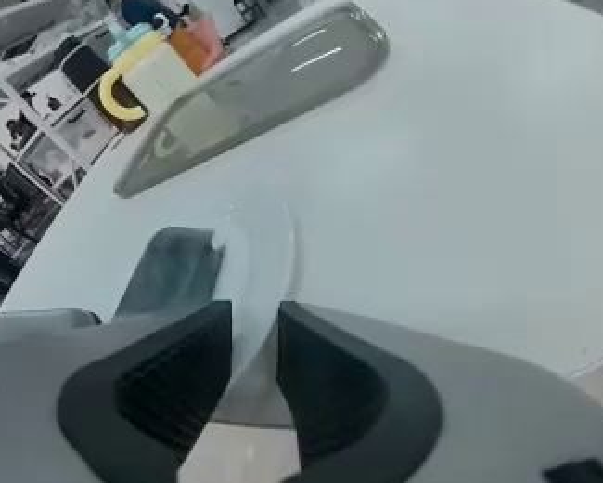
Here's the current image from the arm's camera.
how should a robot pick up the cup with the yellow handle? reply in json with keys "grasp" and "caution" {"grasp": "close the fingers around the yellow handle or the sides of the body", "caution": "keep it upright in case there's liquid inside and don't bump the things next to it"}
Give the depth of the plate at (258, 249) relative to the camera. Use cm. Number only. 14.7
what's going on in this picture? a gripper with dark fingertips is over a white table, around a pale round-edged item with a dark grey-blue piece beside it, while a shiny grey tray and some colourful containers sit farther back.
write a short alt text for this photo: a robot gripper's view of a white table with a grey tray and some cups near the far edge.
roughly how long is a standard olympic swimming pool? an olympic pool is 50 metres long.
